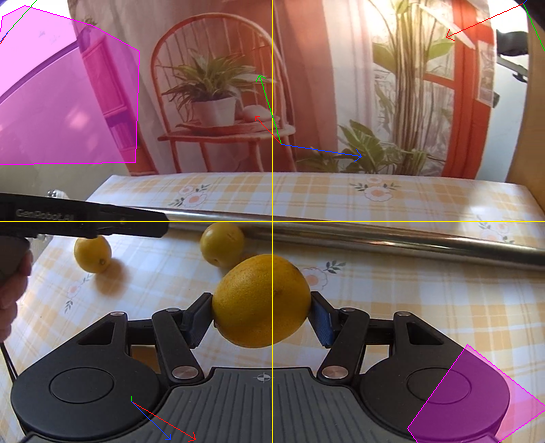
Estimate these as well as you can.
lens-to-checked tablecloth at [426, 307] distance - 19 cm
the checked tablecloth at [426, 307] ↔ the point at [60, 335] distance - 42 cm
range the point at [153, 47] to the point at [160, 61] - 5 cm
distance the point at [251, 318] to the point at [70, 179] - 141 cm
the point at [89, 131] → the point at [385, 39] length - 125 cm
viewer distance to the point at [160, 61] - 56 cm
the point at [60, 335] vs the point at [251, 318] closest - the point at [251, 318]
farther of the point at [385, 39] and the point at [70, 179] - the point at [70, 179]
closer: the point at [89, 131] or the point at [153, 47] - the point at [153, 47]
